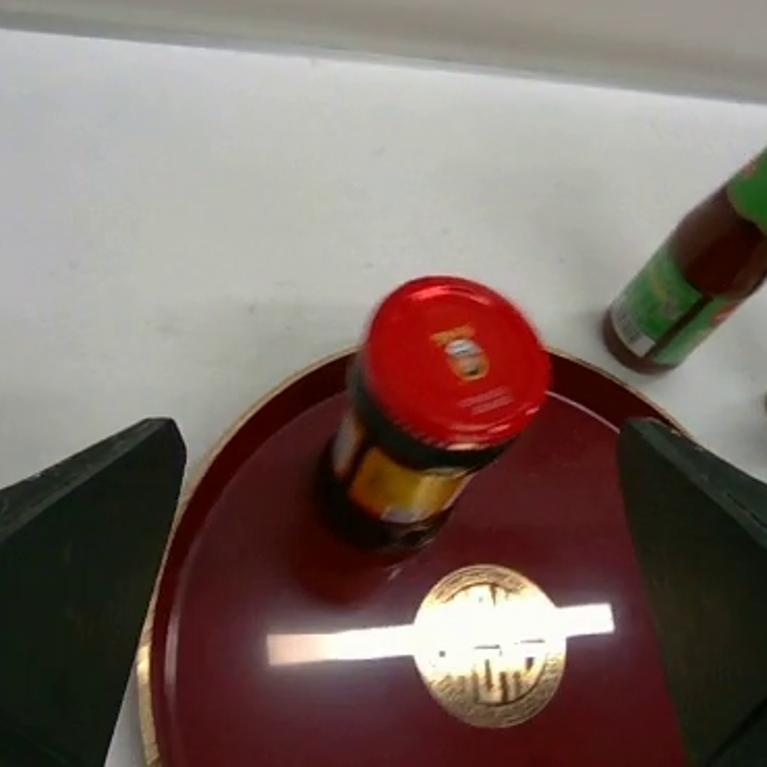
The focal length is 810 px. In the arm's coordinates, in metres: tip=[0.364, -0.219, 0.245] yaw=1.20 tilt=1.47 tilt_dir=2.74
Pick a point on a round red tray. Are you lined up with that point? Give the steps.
Round red tray: at (264, 720)
Spot straight below the gripper: (258, 682)
Offset right in the image ≈ 0.003 m
Offset up in the image ≈ -0.014 m
Image right, in the arm's axes = (cos(yaw), sin(yaw)) = (cos(1.20), sin(1.20)) = (0.362, 0.932)
Image up, in the arm's axes = (-sin(yaw), cos(yaw)) = (-0.932, 0.362)
Move = offset right * image right + offset up * image up = 0.003 * (0.362, 0.932) + (-0.014) * (-0.932, 0.362) = (0.014, -0.002) m
Goal = tip + move = (0.364, -0.219) + (0.014, -0.002) = (0.378, -0.221) m
Length of the move = sqrt(0.014^2 + (-0.002)^2) = 0.014 m
Lined up (within 0.02 m)? 0.014 < 0.02, so yes
